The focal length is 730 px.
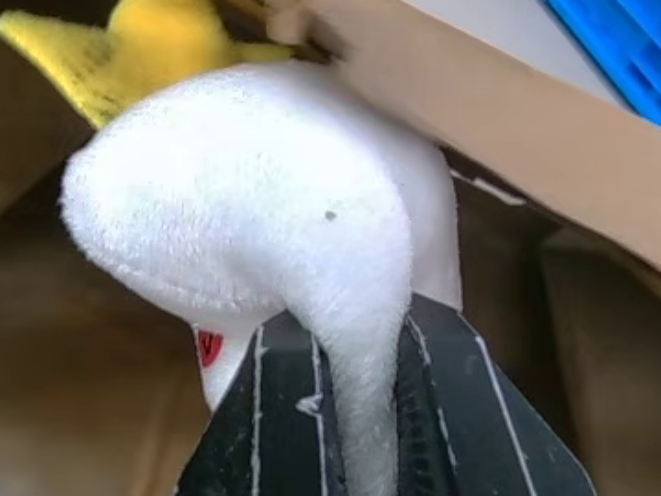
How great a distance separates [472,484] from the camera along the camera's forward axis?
6.3 centimetres

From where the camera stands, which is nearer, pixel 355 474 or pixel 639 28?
pixel 355 474

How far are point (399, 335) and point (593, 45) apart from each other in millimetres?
421

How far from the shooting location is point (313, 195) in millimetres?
84

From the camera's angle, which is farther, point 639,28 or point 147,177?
point 639,28

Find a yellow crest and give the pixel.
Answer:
(134, 46)

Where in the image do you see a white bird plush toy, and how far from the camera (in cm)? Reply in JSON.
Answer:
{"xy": [252, 208], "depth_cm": 8.5}

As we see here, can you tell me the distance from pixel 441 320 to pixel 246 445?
0.029 meters

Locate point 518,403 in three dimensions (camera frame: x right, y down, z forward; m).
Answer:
(0.018, 0.015, 0.071)

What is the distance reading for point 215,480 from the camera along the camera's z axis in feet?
0.209

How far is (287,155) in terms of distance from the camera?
8.6 cm

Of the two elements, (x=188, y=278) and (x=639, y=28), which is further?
(x=639, y=28)

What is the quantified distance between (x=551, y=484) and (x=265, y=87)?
0.186ft

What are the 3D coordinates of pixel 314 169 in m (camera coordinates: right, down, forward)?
(-0.002, -0.009, 0.085)

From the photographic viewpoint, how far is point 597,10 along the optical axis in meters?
0.458

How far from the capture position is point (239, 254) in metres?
0.087

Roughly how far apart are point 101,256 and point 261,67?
3.4 centimetres

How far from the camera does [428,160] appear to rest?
113mm

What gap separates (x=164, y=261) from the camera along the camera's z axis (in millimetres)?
92
